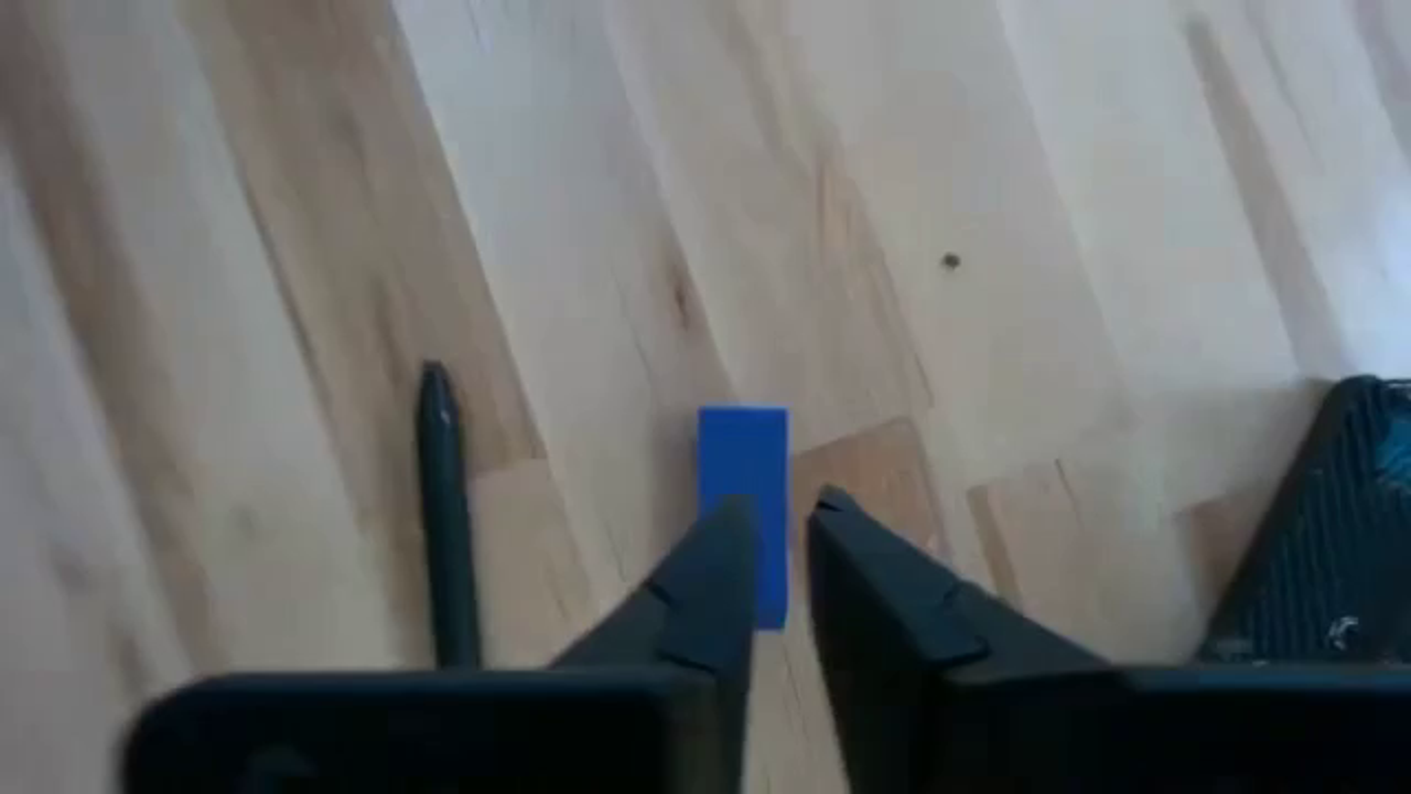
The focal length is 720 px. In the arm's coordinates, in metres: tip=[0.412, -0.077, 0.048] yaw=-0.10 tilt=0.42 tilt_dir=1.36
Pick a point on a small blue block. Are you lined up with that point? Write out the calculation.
Small blue block: at (746, 455)
Where the gripper would land: (753, 494)
Offset right in the image ≈ -0.003 m
Offset up in the image ≈ 0.009 m
Image right, in the arm's axes = (cos(yaw), sin(yaw)) = (cos(-0.10), sin(-0.10)) = (0.995, -0.100)
Image up, in the arm's axes = (-sin(yaw), cos(yaw)) = (0.100, 0.995)
Move = offset right · image right + offset up · image up = -0.003 · (0.995, -0.100) + 0.009 · (0.100, 0.995) = (-0.002, 0.009) m
Target = tip + move = (0.412, -0.077) + (-0.002, 0.009) = (0.410, -0.068) m
Length of the move = √((-0.002)² + 0.009²) = 0.009 m
Lined up (within 0.02 m)? 0.009 < 0.02, so yes
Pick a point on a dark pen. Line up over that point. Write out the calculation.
Dark pen: at (448, 530)
Where the gripper would land: (753, 494)
Offset right in the image ≈ -0.068 m
Offset up in the image ≈ -0.008 m
Image right, in the arm's axes = (cos(yaw), sin(yaw)) = (cos(-0.10), sin(-0.10)) = (0.995, -0.100)
Image up, in the arm's axes = (-sin(yaw), cos(yaw)) = (0.100, 0.995)
Move = offset right · image right + offset up · image up = -0.068 · (0.995, -0.100) + (-0.008) · (0.100, 0.995) = (-0.068, -0.001) m
Target = tip + move = (0.412, -0.077) + (-0.068, -0.001) = (0.344, -0.078) m
Length of the move = √((-0.068)² + (-0.001)²) = 0.068 m
Lined up before moving (within 0.02 m)? 0.068 ≥ 0.02, so no
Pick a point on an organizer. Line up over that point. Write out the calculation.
Organizer: at (1334, 530)
Where the gripper would land: (753, 494)
Offset right in the image ≈ 0.136 m
Offset up in the image ≈ -0.009 m
Image right, in the arm's axes = (cos(yaw), sin(yaw)) = (cos(-0.10), sin(-0.10)) = (0.995, -0.100)
Image up, in the arm's axes = (-sin(yaw), cos(yaw)) = (0.100, 0.995)
Move = offset right · image right + offset up · image up = 0.136 · (0.995, -0.100) + (-0.009) · (0.100, 0.995) = (0.134, -0.023) m
Target = tip + move = (0.412, -0.077) + (0.134, -0.023) = (0.546, -0.100) m
Length of the move = √(0.134² + (-0.023)²) = 0.136 m
Lined up before moving (within 0.02 m)? 0.136 ≥ 0.02, so no
